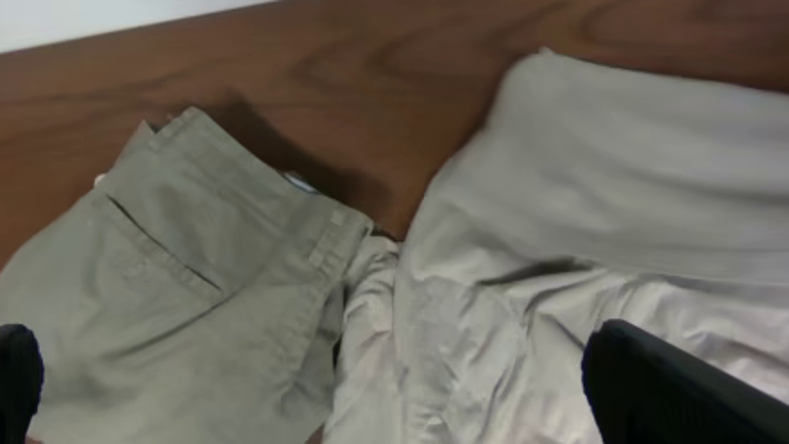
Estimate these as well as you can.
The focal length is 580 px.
The remaining forward travel before the fingers are even with the cloth at pixel column 172, row 289 is 26.6 centimetres.
Laterally, the cloth at pixel column 172, row 289 lies away from the gripper tips by 10.3 centimetres to the left.
